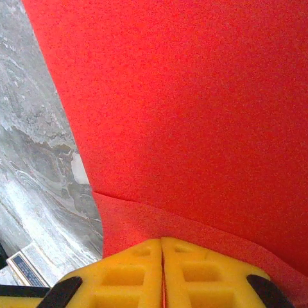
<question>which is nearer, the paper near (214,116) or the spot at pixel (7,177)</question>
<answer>The paper near (214,116) is closer to the camera.</answer>
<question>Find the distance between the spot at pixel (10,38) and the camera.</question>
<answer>104 mm.</answer>
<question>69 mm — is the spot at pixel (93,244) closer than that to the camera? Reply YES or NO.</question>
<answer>NO</answer>
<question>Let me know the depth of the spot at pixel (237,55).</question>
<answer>Its depth is about 48 mm.</answer>
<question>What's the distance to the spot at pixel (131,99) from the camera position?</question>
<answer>72 mm, roughly.</answer>
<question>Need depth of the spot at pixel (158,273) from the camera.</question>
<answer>It's 65 mm away.</answer>
